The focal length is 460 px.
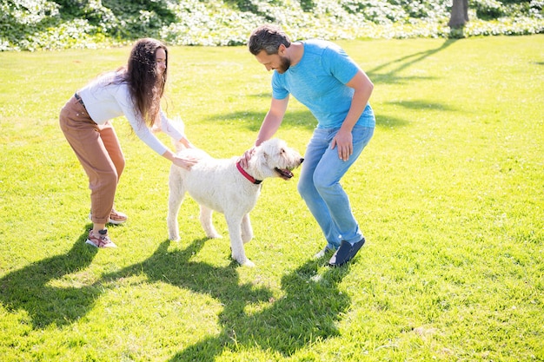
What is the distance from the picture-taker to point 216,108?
422 inches

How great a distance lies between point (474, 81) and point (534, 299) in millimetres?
10748

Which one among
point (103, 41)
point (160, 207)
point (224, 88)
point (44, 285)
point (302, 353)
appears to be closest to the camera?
point (302, 353)

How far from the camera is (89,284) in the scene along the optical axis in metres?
4.40

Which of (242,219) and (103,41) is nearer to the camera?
(242,219)

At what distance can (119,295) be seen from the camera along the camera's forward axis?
4180mm

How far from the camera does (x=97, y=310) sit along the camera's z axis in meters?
3.95

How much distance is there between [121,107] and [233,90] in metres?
8.14

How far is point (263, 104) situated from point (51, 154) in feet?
16.3

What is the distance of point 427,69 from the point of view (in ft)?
48.8

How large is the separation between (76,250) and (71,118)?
1445mm

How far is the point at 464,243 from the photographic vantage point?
490 cm

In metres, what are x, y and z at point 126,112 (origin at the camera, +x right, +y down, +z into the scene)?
(-1.42, -0.67, 4.44)

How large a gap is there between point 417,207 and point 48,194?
5.01 metres

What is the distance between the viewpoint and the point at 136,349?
11.5 ft

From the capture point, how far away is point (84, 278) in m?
4.51

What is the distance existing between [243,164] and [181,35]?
16.6 metres

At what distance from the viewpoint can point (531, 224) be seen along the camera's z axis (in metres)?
5.25

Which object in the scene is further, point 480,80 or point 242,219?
point 480,80

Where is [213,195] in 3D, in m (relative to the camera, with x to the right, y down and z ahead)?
(-0.61, 0.15, 4.71)

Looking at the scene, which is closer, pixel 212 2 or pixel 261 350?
pixel 261 350

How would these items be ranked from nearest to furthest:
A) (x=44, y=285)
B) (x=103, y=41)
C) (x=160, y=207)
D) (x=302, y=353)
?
1. (x=302, y=353)
2. (x=44, y=285)
3. (x=160, y=207)
4. (x=103, y=41)

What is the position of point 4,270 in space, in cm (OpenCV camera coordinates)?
(-269, 90, 458)
